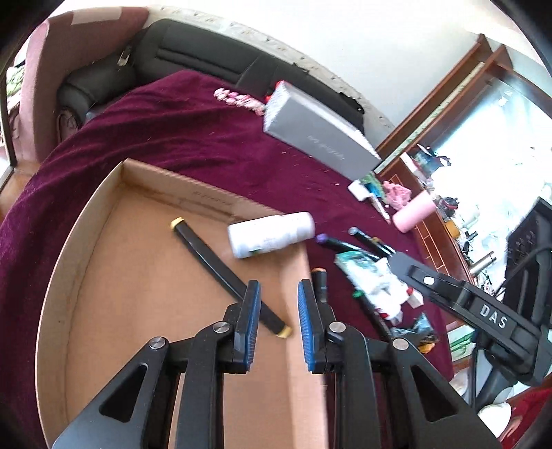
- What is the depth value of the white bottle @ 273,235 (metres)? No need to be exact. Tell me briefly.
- Estimated at 0.20 m.
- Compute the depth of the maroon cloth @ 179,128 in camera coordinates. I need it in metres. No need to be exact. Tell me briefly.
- Approximately 0.26 m.
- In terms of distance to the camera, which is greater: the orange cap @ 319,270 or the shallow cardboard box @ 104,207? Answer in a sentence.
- The orange cap is the more distant one.
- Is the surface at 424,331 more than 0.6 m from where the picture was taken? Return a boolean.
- False
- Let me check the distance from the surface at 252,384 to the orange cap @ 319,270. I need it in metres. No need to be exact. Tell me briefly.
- Best guess: 0.15 m.
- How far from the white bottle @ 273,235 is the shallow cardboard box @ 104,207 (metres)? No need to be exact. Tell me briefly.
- About 0.16 m.
